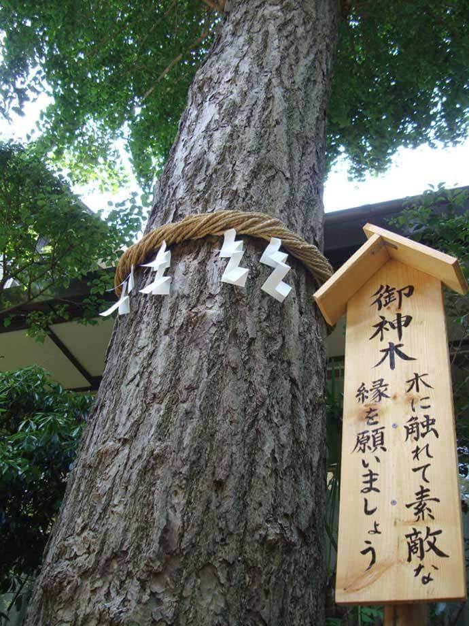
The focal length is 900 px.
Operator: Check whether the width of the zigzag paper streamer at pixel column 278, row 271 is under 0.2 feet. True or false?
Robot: False.
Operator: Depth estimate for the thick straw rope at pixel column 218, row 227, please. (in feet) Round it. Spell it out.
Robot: Twelve feet.
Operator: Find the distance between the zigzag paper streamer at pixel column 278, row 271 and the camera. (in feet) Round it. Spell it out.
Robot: Eleven feet.
